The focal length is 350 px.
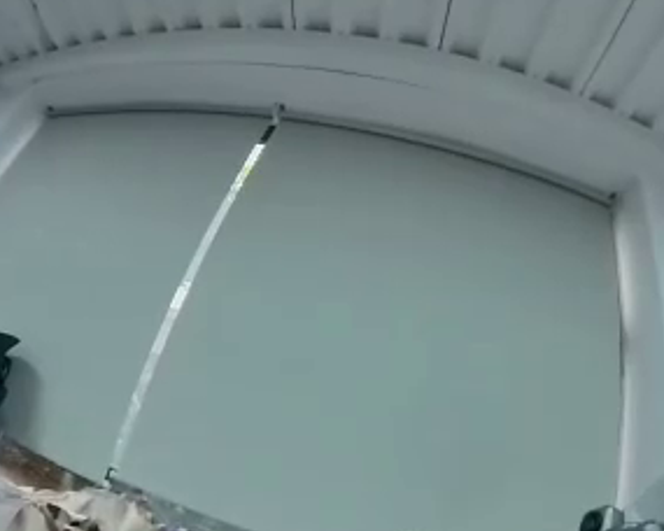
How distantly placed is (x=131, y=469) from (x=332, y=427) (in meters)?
0.70

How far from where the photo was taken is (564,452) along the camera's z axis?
0.94 meters

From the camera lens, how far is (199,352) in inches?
46.38

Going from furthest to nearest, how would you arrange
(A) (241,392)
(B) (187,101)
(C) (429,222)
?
(B) (187,101) > (C) (429,222) > (A) (241,392)

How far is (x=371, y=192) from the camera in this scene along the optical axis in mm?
1563

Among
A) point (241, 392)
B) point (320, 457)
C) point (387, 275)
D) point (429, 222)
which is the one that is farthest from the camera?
point (429, 222)

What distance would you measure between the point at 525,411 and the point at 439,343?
1.280 feet

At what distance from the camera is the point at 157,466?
3.150ft

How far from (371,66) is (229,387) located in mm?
1519

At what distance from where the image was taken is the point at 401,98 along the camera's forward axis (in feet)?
5.52

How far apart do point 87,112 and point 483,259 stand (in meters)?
2.51

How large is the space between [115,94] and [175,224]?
1.23 m

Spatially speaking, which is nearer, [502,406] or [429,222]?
[502,406]

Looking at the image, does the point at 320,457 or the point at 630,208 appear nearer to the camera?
the point at 320,457

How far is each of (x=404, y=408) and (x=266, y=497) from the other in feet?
1.73

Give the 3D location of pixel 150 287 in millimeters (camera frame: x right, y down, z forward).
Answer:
(-714, 61, 1334)

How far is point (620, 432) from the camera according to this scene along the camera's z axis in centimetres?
96.8

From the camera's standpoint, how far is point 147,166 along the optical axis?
5.652 ft

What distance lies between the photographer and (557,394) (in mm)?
1059

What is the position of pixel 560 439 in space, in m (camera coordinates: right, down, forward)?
(0.800, 0.560, 0.970)

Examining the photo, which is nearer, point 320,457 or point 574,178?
point 320,457

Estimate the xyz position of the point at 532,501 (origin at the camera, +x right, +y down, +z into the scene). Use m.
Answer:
(0.662, 0.734, 0.859)

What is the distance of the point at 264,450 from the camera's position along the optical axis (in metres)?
0.99
